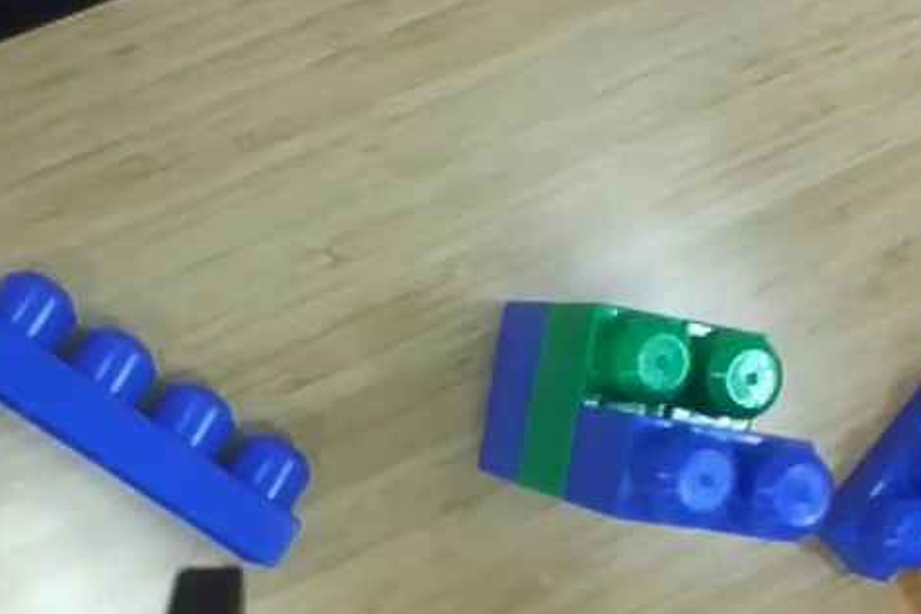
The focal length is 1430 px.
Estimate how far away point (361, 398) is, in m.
0.512
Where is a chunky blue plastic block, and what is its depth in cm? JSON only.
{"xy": [664, 470], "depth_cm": 41.6}
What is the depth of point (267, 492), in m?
0.484
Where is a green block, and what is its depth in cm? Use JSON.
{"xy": [647, 363], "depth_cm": 44.0}
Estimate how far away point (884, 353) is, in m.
0.566
